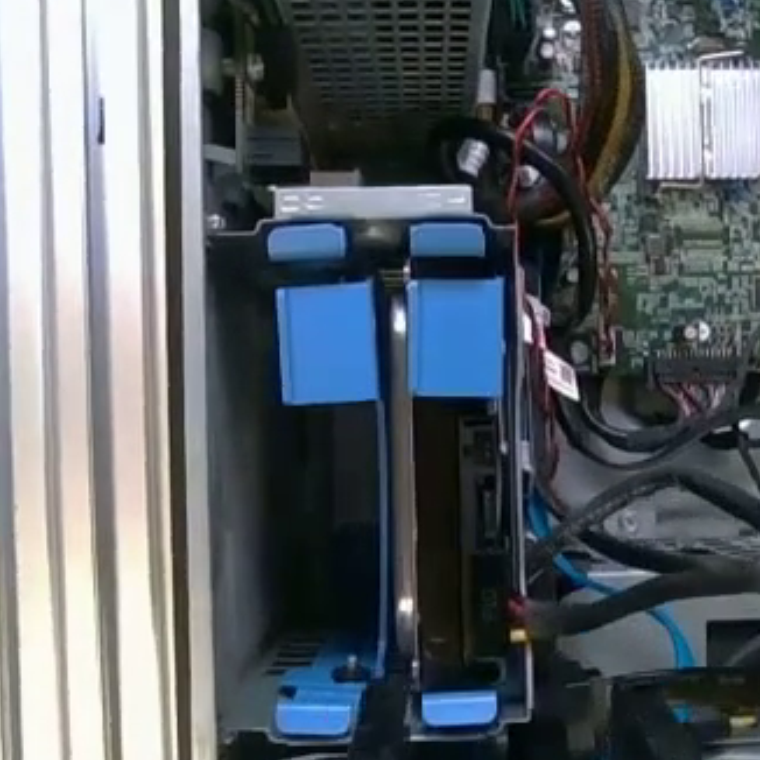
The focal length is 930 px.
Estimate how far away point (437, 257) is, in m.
0.207
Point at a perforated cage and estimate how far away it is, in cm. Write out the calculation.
Pixel: (385, 26)
Edge pixels: (296, 40), (483, 36)
Apparent size = sqrt((483 - 296)^2 + (40 - 36)^2) = 187 px
Actual size: about 4.9 cm
Depth = focal length * actual size / apparent size = 930 * 4.9 / 187 = 24.4 cm
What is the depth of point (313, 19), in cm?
23.2
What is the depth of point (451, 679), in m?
0.207
